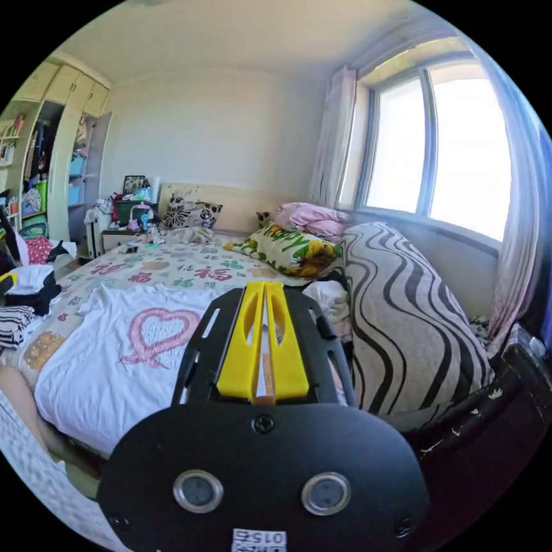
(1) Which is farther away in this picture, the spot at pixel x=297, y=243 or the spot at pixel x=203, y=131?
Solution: the spot at pixel x=203, y=131
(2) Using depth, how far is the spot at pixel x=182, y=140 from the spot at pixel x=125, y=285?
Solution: 212 centimetres
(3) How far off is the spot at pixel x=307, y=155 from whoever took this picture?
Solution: 204 centimetres
